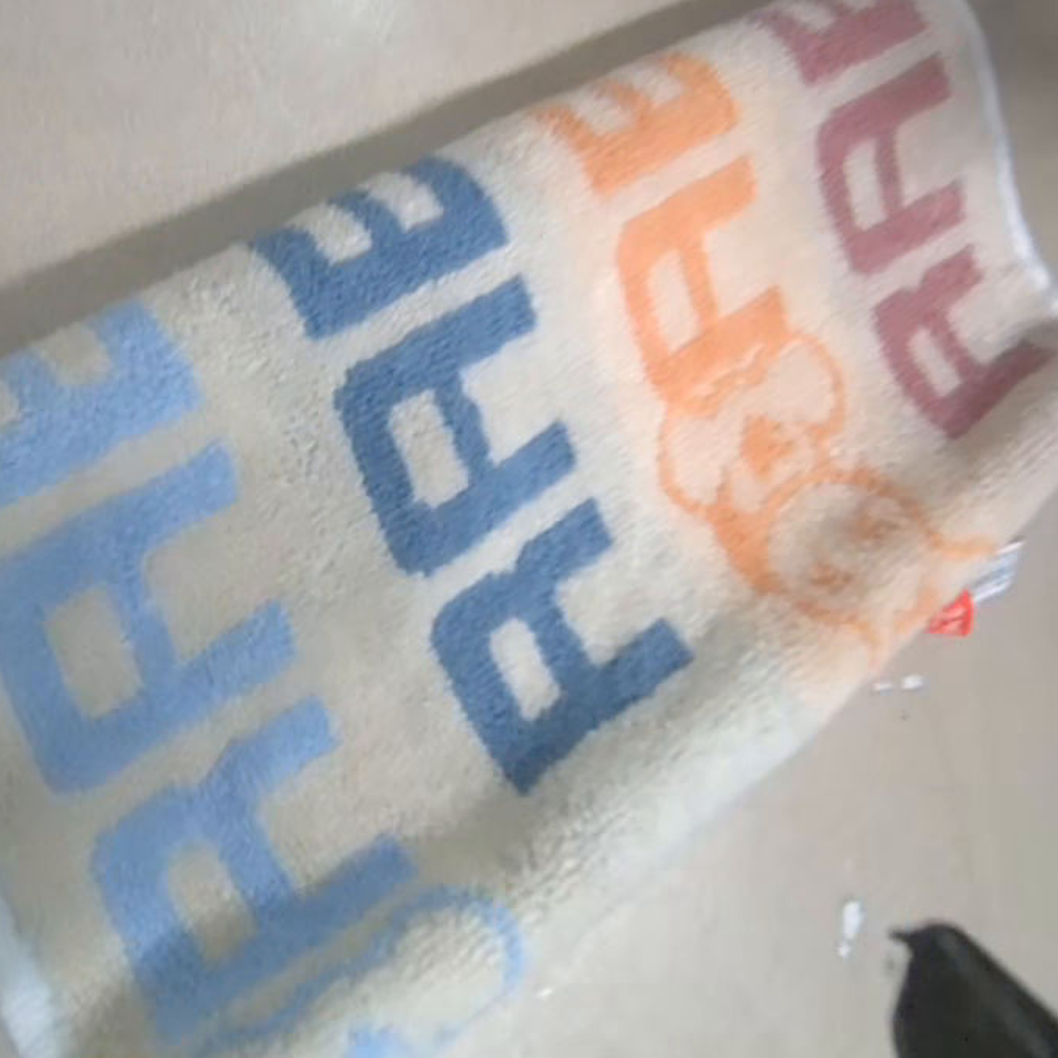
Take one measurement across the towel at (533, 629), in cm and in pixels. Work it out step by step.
Real span ≈ 11.4 cm
Edges: (313, 211), (656, 863)
Apparent span = √((656 − 313)² + (863 − 211)²) = 737 px
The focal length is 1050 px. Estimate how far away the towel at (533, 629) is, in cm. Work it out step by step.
Distance from the camera = focal length × real span / apparent span = 1050 × 11.4 / 737 = 16.2 cm
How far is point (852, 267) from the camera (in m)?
0.231
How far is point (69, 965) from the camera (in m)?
0.149
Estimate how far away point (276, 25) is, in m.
0.203
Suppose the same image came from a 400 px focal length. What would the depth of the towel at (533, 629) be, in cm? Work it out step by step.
Distance from the camera = focal length × real span / apparent span = 400 × 11.4 / 737 = 6.2 cm
